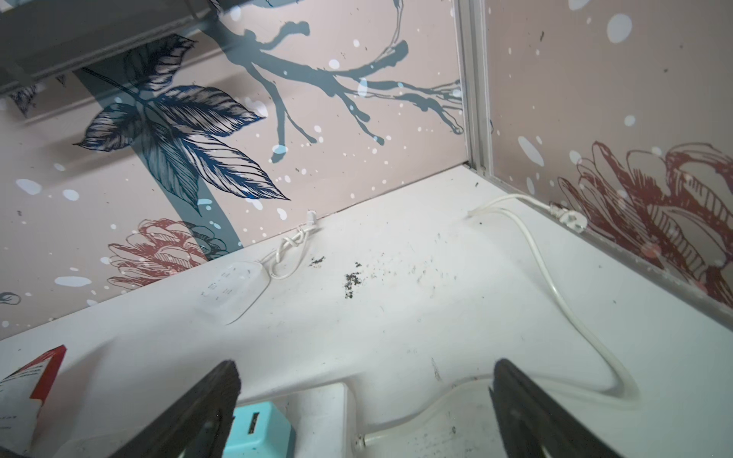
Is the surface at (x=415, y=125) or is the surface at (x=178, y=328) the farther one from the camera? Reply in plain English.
The surface at (x=415, y=125) sits farther back.

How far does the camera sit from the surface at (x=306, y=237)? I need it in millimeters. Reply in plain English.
Approximately 493 millimeters.

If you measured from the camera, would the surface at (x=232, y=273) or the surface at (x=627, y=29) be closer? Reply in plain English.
The surface at (x=627, y=29) is nearer.

